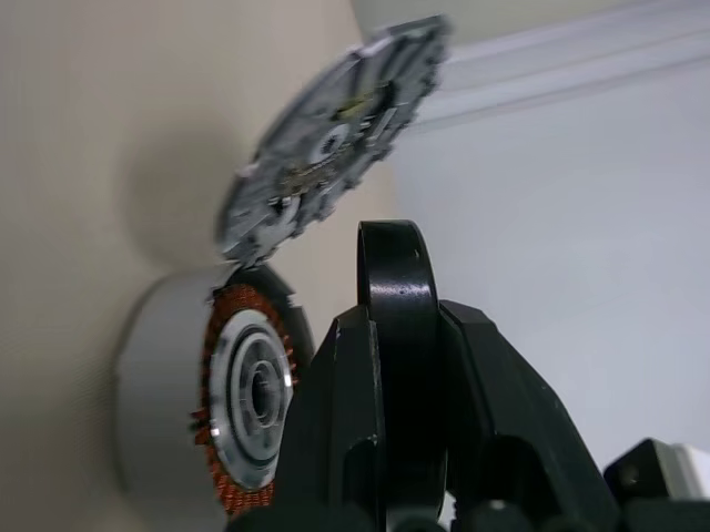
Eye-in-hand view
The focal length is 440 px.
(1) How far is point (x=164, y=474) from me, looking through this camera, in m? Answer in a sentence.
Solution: The range from the camera to point (x=164, y=474) is 0.113 meters.
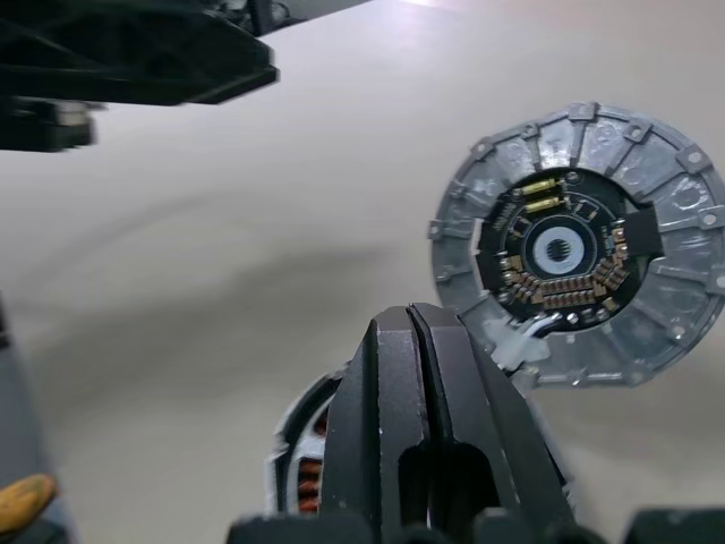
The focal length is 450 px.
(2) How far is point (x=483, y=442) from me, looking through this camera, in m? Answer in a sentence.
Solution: The range from the camera to point (x=483, y=442) is 0.061 meters.
